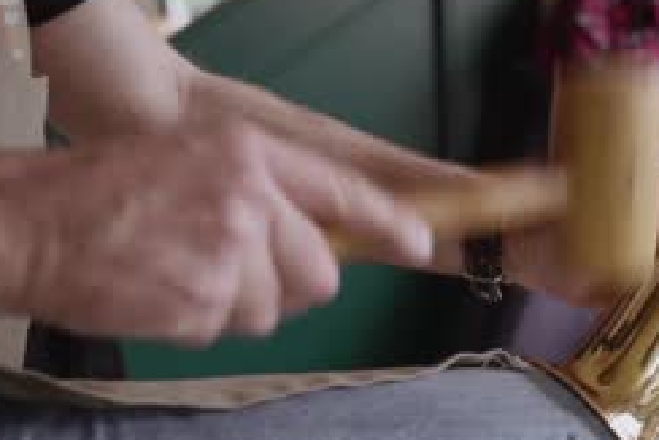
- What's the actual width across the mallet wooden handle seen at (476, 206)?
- Around 3.1 centimeters, I'd say.
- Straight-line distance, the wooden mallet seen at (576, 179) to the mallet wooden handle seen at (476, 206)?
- I get 7.0 centimeters.
